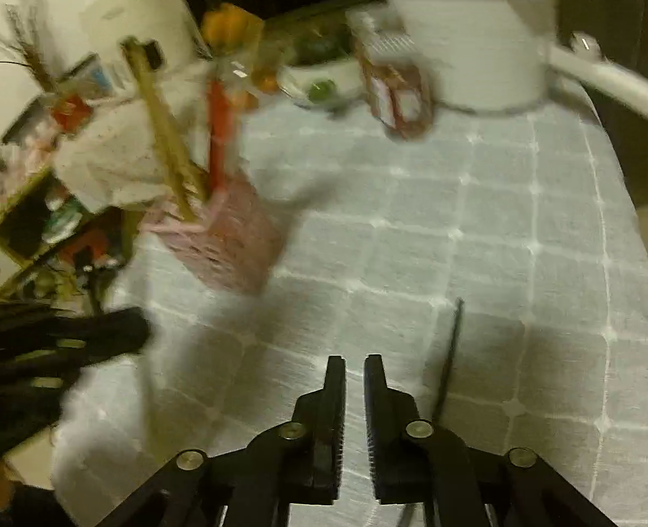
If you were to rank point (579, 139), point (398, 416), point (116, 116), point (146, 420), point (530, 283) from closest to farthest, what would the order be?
point (398, 416) < point (530, 283) < point (146, 420) < point (579, 139) < point (116, 116)

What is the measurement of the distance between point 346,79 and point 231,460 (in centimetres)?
43.8

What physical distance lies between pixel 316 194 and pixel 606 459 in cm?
35.9

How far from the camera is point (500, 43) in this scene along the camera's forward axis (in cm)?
26.1

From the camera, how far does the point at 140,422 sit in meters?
0.26

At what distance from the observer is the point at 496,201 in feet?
0.92

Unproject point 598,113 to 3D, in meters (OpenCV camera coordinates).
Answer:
(0.382, -0.226, 0.320)

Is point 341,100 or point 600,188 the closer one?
point 600,188

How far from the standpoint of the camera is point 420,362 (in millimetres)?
224

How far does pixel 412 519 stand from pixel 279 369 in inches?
5.94

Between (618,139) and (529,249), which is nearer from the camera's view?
(529,249)

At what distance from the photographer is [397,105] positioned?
1.061 feet

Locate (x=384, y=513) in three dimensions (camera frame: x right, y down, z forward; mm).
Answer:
(35, 161, 169)

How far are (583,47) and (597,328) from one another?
0.958ft

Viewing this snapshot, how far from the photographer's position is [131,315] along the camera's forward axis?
152mm

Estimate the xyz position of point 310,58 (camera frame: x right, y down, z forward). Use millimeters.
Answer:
(-25, -289, 408)

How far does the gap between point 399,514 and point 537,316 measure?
17.3cm

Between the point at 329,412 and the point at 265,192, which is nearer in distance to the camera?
the point at 329,412

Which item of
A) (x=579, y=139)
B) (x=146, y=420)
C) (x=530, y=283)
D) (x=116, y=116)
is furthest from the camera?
(x=116, y=116)

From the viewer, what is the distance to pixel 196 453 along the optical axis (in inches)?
2.72

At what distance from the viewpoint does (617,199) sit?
0.23 metres

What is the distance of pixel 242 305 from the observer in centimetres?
30.1

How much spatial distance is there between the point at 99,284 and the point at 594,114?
4.041 feet
